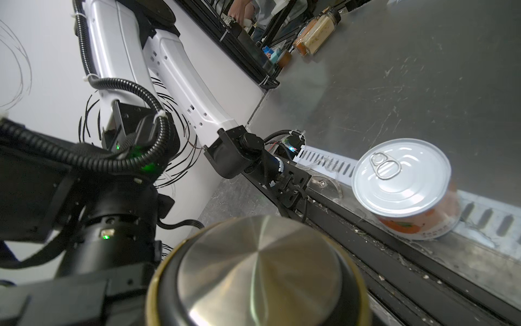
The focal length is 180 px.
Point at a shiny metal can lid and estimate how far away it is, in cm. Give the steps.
Position in the image: (402, 172)
Opposite edges: (401, 138), (401, 216)
Apparent size = 216 − 138 = 78 px
Physical size ≈ 7.3 cm
Distance from the camera = focal length × physical size ÷ apparent size = 180 × 7.3 ÷ 78 = 16.8 cm
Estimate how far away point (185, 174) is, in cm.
63.0
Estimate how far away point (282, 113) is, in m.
0.52
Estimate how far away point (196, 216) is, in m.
0.69
